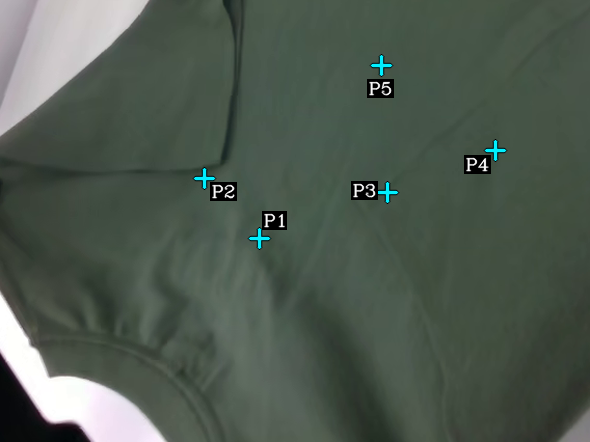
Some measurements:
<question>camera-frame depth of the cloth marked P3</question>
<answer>308 millimetres</answer>
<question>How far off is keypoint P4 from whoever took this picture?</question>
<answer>270 millimetres</answer>
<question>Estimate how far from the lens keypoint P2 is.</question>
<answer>427 millimetres</answer>
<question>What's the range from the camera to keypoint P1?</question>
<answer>367 millimetres</answer>
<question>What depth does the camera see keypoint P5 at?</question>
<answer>331 millimetres</answer>
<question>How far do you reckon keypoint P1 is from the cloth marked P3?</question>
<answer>93 millimetres</answer>
